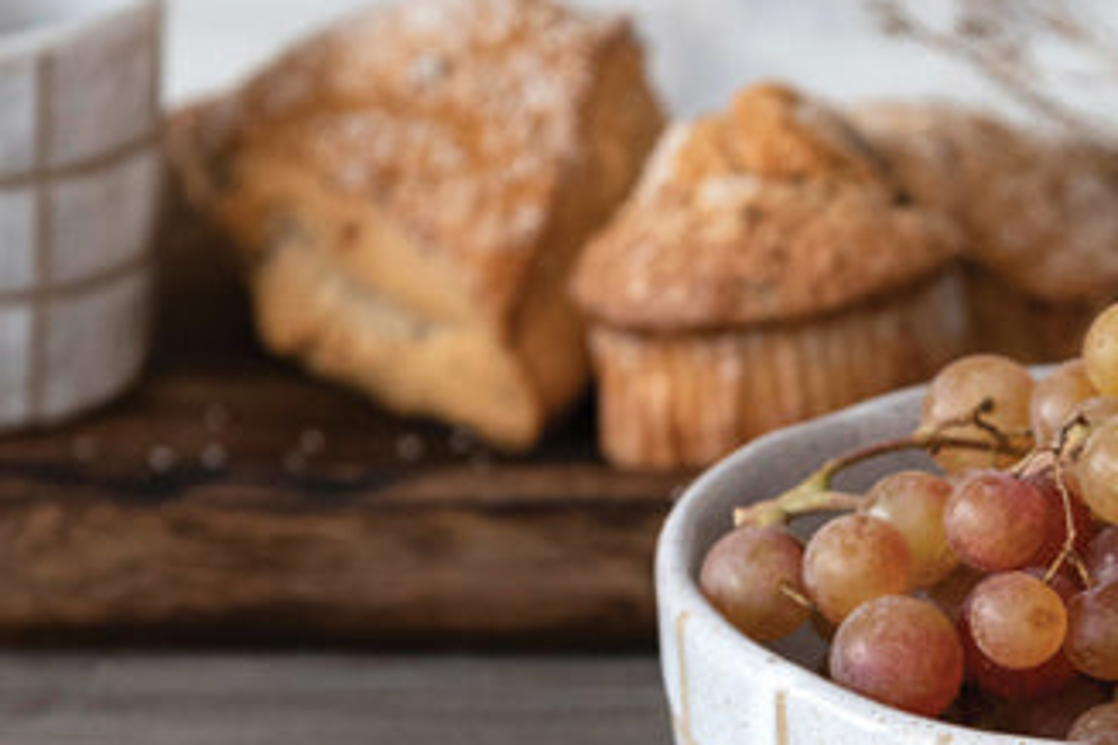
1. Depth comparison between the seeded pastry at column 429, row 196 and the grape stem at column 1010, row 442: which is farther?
the seeded pastry
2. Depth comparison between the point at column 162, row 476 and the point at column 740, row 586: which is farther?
the point at column 162, row 476
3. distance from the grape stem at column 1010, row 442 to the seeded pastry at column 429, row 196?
29.1 centimetres
